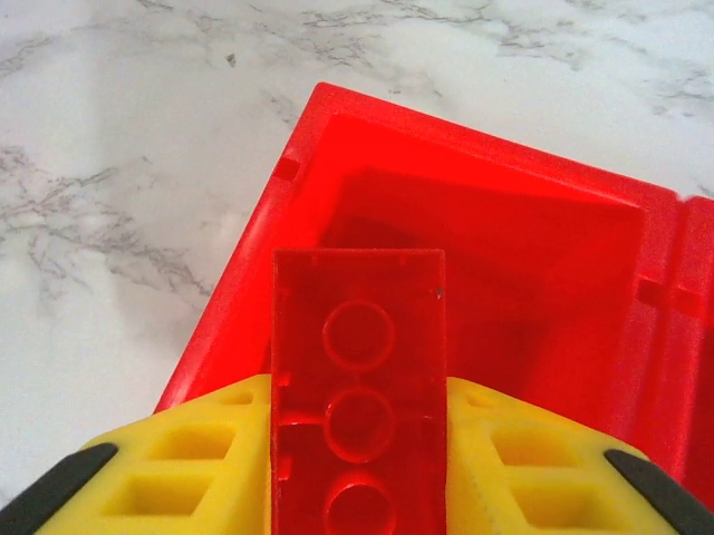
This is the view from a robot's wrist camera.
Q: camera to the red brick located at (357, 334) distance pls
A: 8.3 centimetres
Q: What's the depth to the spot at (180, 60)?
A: 24.9 centimetres
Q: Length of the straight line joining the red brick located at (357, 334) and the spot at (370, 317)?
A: 0.4 centimetres
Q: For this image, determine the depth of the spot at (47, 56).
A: 25.3 centimetres
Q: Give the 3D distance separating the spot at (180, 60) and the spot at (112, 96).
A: 4.3 centimetres
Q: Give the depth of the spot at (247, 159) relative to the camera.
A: 22.8 centimetres
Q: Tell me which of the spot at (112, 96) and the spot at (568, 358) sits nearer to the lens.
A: the spot at (568, 358)
